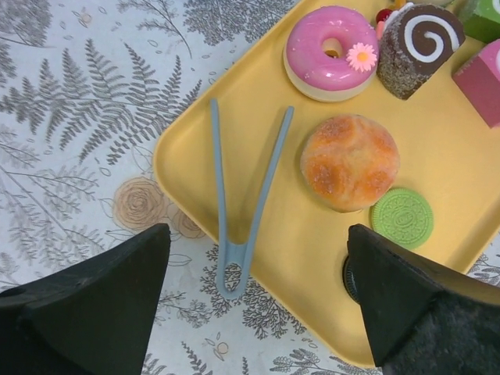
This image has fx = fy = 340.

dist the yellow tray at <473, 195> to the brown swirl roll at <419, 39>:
120 mm
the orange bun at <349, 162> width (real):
63 mm
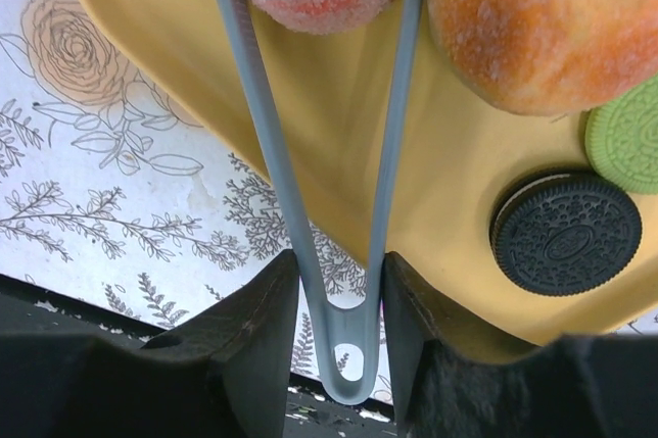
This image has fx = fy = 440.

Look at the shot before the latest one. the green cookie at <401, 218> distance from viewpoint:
237 mm
